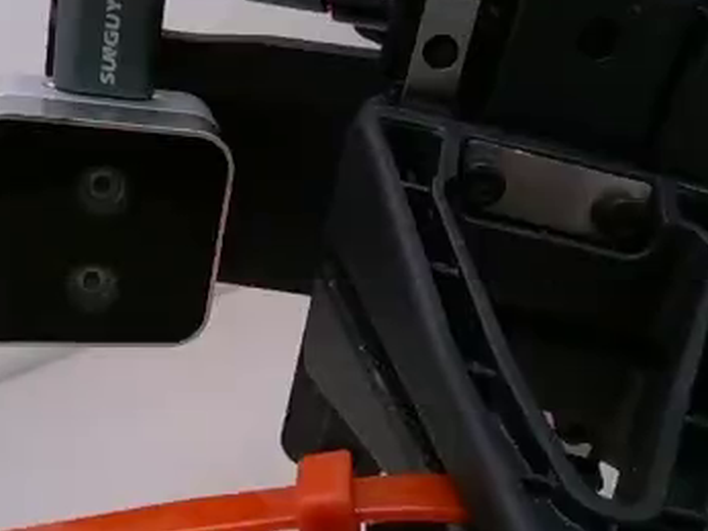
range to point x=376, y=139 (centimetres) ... 11.2
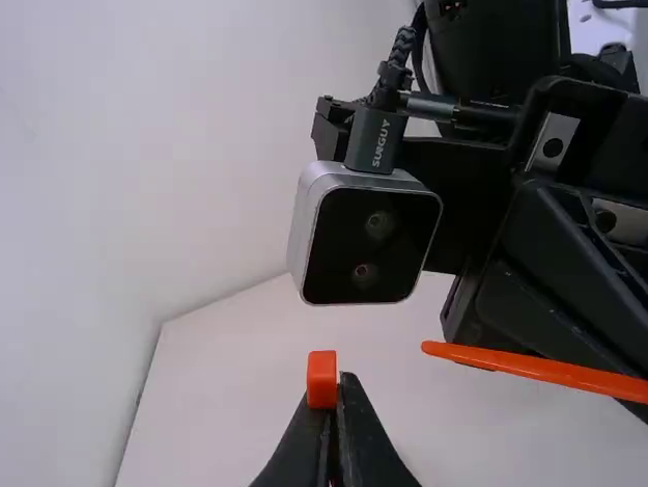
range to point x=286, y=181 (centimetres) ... 88.8
